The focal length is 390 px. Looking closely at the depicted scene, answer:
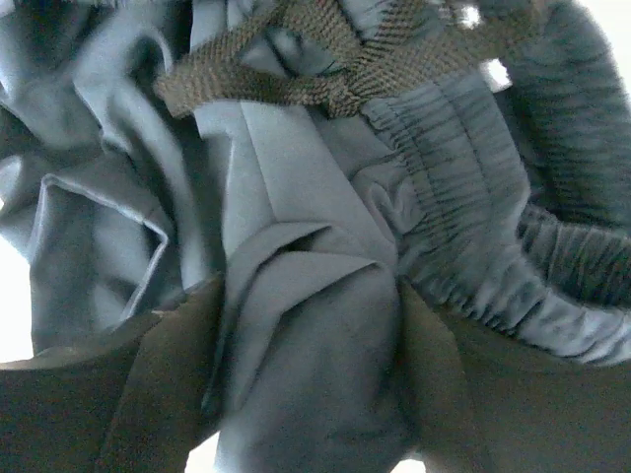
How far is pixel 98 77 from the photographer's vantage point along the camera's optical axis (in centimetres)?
15.0

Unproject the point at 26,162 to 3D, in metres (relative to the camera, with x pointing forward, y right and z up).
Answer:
(0.139, -0.109, 0.026)

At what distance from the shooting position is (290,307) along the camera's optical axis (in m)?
0.103

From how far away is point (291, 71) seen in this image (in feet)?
0.438

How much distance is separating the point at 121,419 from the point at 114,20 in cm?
13.9

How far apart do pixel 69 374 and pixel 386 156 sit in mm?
110

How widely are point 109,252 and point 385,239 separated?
10.2 cm

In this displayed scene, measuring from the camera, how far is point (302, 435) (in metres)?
0.105

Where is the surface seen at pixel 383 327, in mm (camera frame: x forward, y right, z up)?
(114, 17, -28)

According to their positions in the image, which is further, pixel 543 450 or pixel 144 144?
pixel 144 144

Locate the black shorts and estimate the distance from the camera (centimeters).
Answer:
(296, 197), 11.8 centimeters

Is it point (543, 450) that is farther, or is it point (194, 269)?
point (194, 269)

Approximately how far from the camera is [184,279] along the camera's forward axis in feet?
0.461

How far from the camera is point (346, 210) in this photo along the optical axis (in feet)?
0.391

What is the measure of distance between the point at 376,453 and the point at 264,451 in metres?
0.032

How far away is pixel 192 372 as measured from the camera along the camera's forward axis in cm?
11.4

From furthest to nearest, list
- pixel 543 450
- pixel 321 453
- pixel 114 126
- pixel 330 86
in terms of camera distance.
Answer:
pixel 114 126 > pixel 330 86 > pixel 321 453 > pixel 543 450

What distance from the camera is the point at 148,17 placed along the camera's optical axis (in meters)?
0.139
